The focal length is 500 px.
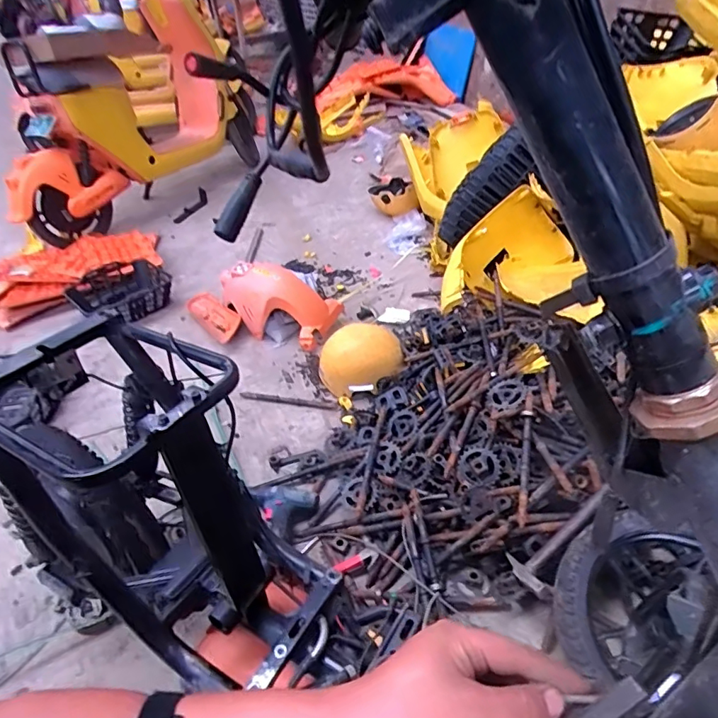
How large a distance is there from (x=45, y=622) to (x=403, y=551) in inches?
27.55

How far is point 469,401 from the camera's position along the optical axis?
3.596ft

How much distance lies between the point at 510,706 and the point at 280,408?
1.124 meters

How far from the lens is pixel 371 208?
7.666 ft

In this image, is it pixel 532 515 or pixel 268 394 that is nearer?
pixel 532 515

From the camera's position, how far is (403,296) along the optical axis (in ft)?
5.905

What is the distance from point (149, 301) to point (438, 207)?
1.193 meters

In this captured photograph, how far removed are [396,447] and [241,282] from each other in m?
0.795

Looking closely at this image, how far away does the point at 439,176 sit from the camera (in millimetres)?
2222

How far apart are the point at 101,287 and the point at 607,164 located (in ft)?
6.398

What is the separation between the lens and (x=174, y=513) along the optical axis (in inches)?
41.90

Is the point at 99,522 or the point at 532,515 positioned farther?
the point at 532,515

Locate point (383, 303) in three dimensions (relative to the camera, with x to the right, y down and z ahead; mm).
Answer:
(85, -194, 1746)

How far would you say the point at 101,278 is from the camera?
1827 millimetres

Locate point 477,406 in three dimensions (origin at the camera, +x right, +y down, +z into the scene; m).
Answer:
(0.257, 0.102, 1.087)

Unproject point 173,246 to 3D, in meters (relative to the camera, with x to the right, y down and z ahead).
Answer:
(-0.854, -0.521, 2.311)

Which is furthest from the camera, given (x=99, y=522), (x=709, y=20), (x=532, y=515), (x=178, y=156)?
(x=178, y=156)

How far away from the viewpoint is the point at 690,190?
118.3cm

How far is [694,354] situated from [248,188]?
281.2 cm

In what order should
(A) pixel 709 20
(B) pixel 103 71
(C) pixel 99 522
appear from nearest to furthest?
(C) pixel 99 522
(A) pixel 709 20
(B) pixel 103 71

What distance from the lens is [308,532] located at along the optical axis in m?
1.047

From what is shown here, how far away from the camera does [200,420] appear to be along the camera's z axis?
0.527 metres
